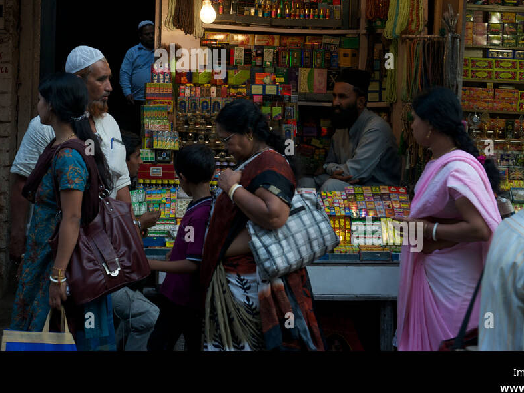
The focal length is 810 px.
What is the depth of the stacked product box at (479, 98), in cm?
762.5
